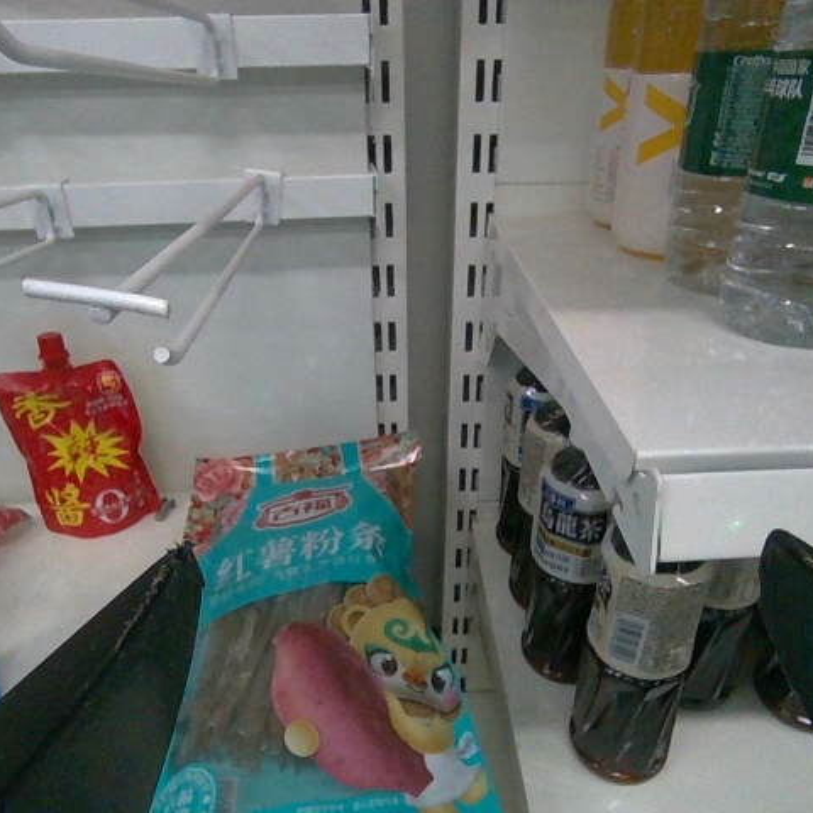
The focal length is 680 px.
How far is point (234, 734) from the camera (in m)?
0.364
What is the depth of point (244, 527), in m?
0.526
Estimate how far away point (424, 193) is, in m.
0.533
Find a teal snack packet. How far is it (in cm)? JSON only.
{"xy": [334, 644], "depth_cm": 40.4}
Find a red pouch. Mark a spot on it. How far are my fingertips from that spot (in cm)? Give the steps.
Where the fingertips would meet: at (476, 578), depth ~ 10.0 cm
Red pouch: at (77, 442), depth ~ 53.5 cm
Forward = object depth - fingertip depth = 53.5 - 10.0 = 43.5 cm
Right of the fingertips ~ -27.7 cm
Down from the fingertips ~ -0.8 cm
Straight-line distance = sqrt(forward**2 + right**2 + down**2) = sqrt(43.5**2 + (-27.7)**2 + (-0.8)**2) = 51.6 cm
